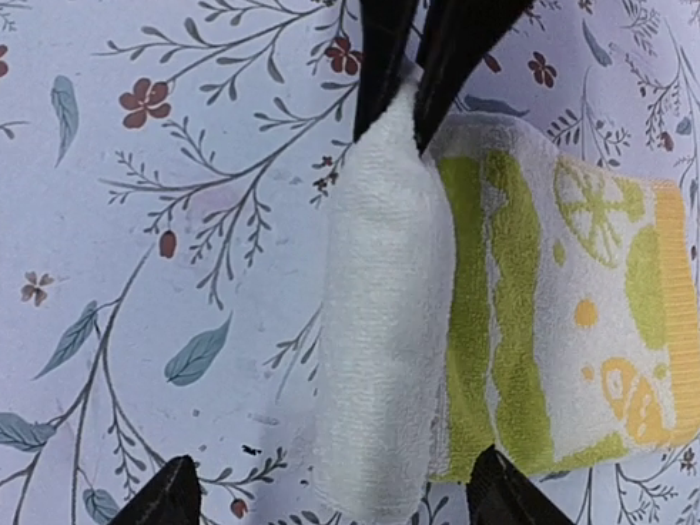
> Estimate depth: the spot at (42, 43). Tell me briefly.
The depth of the spot at (42, 43) is 134 mm.
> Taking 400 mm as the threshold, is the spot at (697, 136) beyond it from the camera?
No
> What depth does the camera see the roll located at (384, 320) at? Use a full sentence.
The range from the camera to the roll located at (384, 320) is 122 mm.
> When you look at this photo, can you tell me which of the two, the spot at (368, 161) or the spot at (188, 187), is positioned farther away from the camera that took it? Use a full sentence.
For the spot at (368, 161) versus the spot at (188, 187), the deeper object is the spot at (188, 187).
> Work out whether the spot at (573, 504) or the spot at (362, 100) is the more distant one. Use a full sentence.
When the spot at (573, 504) and the spot at (362, 100) are compared by camera distance, the farther is the spot at (573, 504).
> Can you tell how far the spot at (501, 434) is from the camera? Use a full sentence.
In camera coordinates, the spot at (501, 434) has a depth of 154 mm.
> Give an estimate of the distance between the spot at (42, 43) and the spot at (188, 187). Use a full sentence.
Measured in 3D, the distance from the spot at (42, 43) to the spot at (188, 187) is 78 mm.
